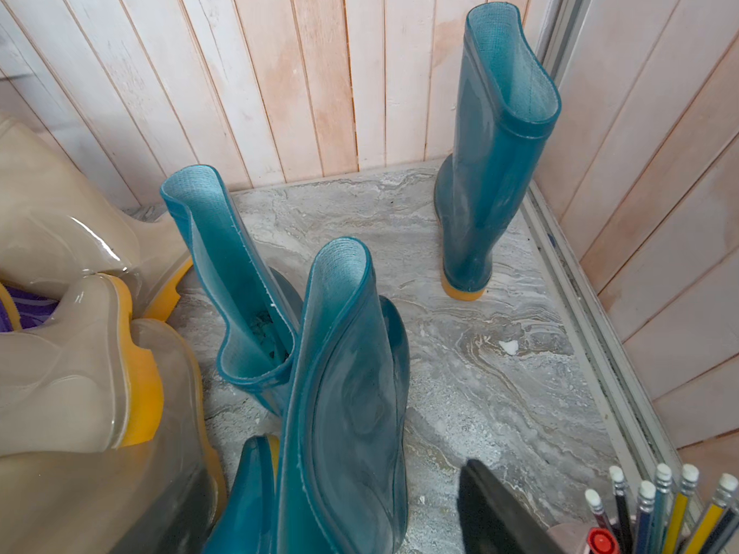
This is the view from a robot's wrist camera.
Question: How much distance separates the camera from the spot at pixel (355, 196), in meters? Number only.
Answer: 0.609

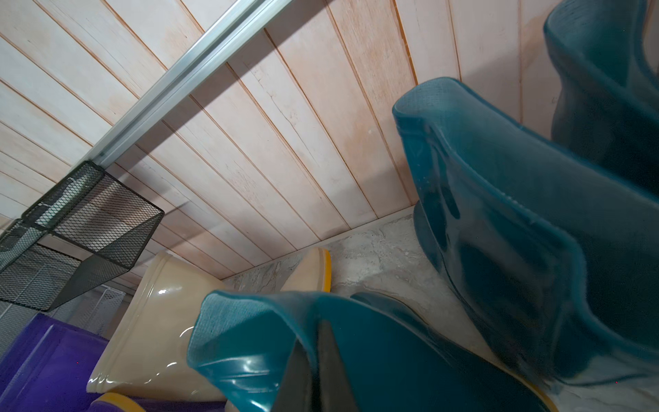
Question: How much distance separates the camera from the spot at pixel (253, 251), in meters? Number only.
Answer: 0.601

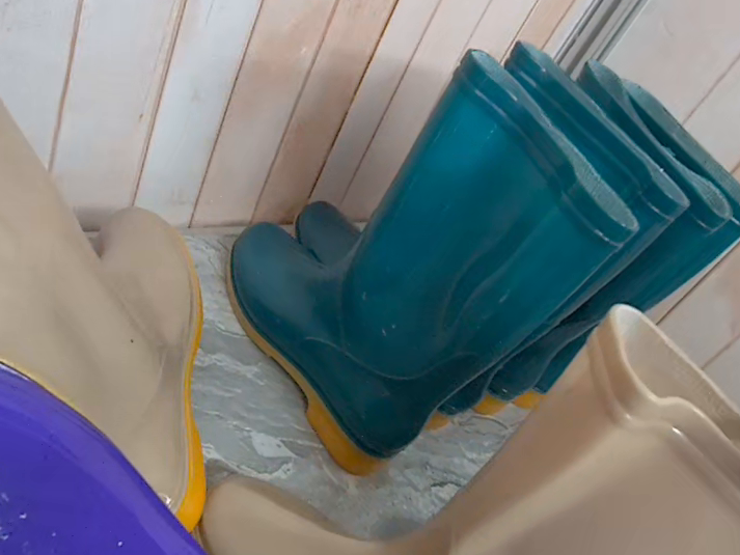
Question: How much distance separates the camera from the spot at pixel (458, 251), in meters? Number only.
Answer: 0.462

